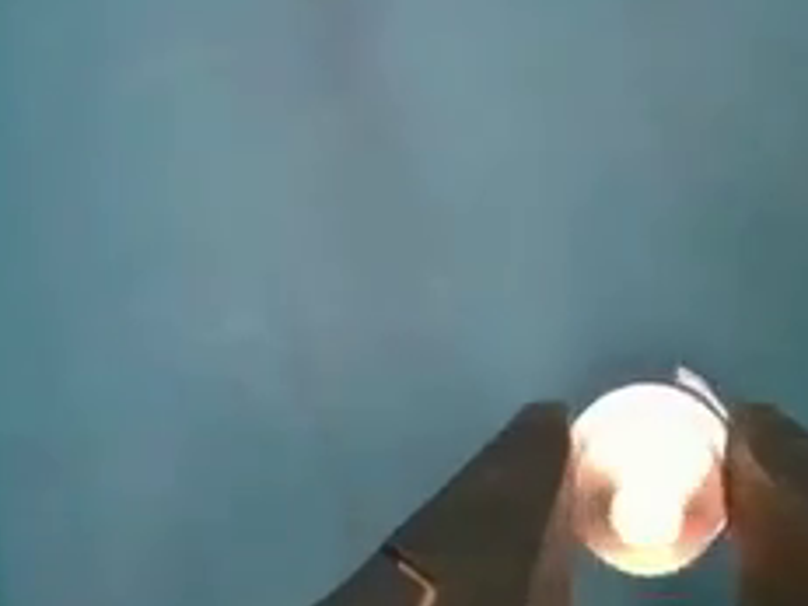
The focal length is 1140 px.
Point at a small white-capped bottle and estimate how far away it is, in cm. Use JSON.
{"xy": [648, 429], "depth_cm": 10.4}
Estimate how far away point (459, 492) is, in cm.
8.5
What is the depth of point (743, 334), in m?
0.142
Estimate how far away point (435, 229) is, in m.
0.148
